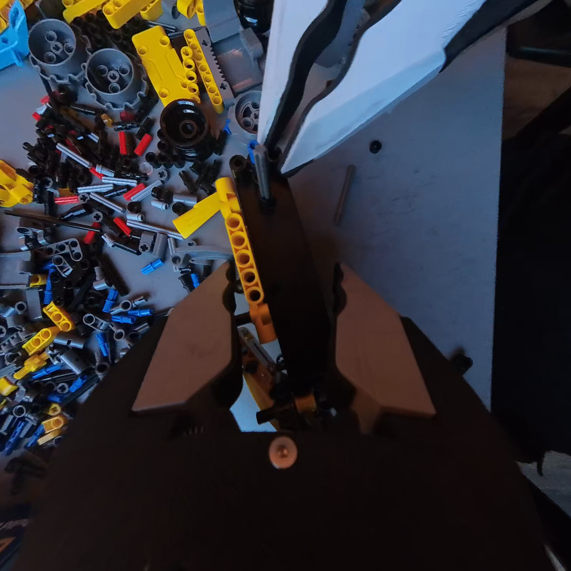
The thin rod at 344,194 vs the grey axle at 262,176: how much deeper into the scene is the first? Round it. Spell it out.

seven centimetres

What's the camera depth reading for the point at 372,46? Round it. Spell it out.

eight centimetres

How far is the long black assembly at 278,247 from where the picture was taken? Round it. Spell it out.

eleven centimetres

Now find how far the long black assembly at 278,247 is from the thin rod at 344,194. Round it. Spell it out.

nine centimetres

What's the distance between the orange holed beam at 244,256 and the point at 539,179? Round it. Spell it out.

thirty-two centimetres

